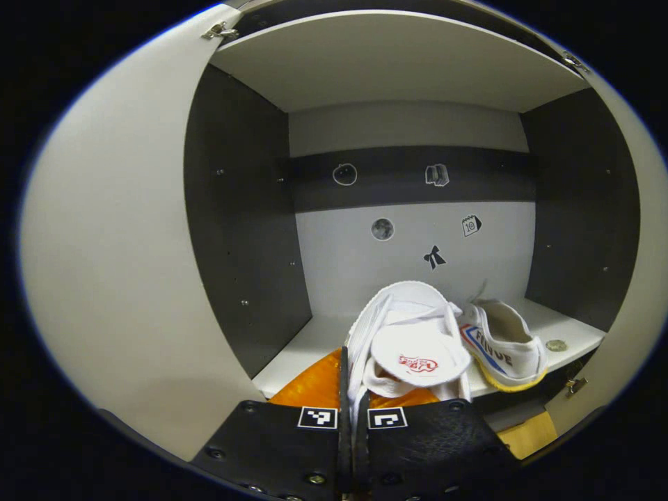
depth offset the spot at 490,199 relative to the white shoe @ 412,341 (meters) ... 0.190
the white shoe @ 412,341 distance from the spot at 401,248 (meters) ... 0.263
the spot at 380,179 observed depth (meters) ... 0.338
